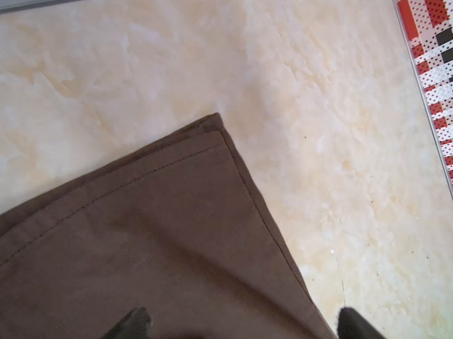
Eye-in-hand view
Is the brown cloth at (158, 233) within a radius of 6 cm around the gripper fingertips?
no
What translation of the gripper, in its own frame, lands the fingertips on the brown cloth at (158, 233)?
7.3 cm to the left / 3.1 cm down / 10.0 cm forward
